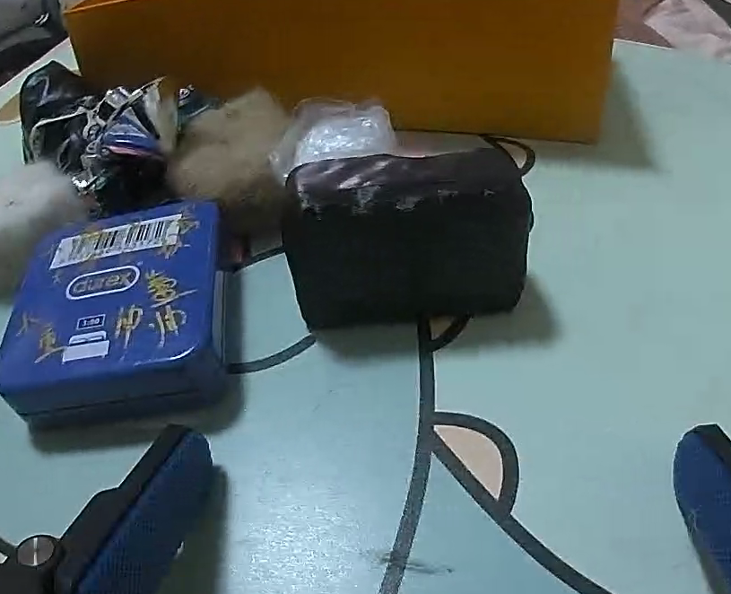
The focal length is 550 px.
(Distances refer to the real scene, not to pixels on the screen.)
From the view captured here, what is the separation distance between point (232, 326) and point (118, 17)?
154 mm

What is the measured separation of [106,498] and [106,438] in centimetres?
4.8

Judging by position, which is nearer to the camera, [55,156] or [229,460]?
[229,460]

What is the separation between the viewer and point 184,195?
0.162 metres

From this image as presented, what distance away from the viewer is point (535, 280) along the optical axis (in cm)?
15.0

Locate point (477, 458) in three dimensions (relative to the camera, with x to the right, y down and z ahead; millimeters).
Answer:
(24, 35, 114)

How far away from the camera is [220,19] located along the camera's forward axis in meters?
0.197

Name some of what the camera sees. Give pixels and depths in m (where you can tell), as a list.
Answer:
- brown fur ball (229, 158): 0.163 m
- blue tin (121, 301): 0.129 m
- black pouch (408, 239): 0.125 m
- clear plastic bag (336, 135)
- orange box (345, 32): 0.190 m
- table (695, 301): 0.137 m

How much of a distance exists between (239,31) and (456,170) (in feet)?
0.420

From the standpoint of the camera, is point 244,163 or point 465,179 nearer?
point 465,179

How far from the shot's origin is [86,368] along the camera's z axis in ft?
0.379

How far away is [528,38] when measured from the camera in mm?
173

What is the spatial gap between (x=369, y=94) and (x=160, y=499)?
16.8cm

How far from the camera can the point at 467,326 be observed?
0.141 m

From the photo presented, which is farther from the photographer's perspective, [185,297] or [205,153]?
[205,153]

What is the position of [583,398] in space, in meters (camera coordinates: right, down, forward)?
(0.050, 0.024, 0.121)

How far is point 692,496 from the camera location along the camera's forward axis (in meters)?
0.090

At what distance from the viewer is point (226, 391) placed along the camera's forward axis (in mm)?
134
